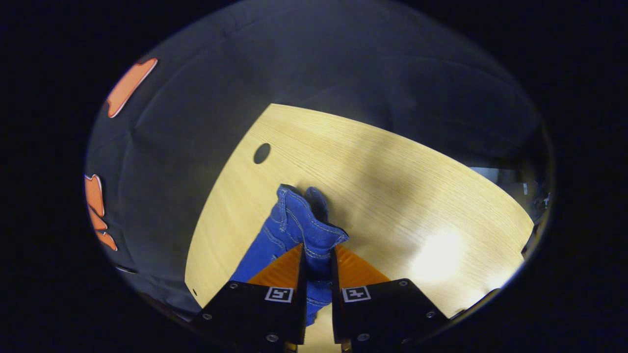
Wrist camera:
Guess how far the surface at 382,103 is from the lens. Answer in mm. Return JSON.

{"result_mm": 455}

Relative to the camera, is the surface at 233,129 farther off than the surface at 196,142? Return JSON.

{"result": true}

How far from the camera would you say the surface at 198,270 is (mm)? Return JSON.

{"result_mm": 341}

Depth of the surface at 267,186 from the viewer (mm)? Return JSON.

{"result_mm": 285}

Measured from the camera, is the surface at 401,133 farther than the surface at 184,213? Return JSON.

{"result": true}

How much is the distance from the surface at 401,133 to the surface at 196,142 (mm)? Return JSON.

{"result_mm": 724}

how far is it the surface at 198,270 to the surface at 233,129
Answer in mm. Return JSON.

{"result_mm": 539}

